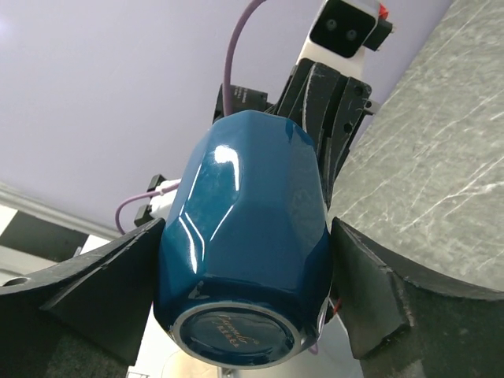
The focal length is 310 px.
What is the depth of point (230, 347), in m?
0.121
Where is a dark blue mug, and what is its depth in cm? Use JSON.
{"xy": [246, 261], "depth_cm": 10.7}
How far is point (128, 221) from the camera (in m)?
0.828
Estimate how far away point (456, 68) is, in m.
0.640
